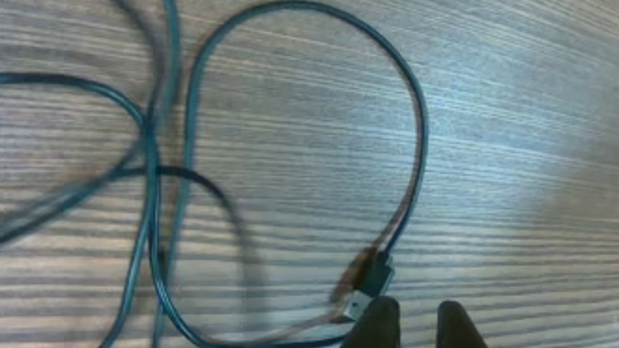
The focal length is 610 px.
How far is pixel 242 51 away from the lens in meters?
0.25

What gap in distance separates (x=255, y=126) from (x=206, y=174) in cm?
2.7

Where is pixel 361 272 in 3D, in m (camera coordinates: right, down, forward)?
(0.026, 0.047, 0.302)

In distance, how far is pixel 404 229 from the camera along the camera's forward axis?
0.31 metres

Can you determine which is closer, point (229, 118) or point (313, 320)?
point (229, 118)

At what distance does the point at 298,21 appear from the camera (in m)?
0.26

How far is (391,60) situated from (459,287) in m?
0.13

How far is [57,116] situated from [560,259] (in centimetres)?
29.1

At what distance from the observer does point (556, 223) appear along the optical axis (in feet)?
1.18

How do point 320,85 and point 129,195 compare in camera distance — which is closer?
point 129,195

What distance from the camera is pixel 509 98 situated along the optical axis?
0.32m

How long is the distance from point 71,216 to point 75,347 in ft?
0.16

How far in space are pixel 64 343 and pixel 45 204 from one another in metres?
0.05

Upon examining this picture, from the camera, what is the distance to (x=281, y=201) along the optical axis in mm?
274

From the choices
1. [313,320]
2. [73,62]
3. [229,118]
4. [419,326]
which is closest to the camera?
[73,62]

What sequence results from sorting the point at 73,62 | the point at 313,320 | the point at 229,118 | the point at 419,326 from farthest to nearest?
the point at 419,326 > the point at 313,320 > the point at 229,118 > the point at 73,62

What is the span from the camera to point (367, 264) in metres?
0.30

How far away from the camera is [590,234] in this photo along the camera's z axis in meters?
0.38

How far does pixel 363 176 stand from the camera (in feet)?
0.95

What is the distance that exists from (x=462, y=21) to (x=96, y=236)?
7.47 inches

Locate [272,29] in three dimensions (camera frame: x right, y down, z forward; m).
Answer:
(-0.015, -0.060, 0.253)

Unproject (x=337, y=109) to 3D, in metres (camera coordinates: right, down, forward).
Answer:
(0.013, -0.029, 0.275)

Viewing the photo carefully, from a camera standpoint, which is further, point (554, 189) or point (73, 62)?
point (554, 189)
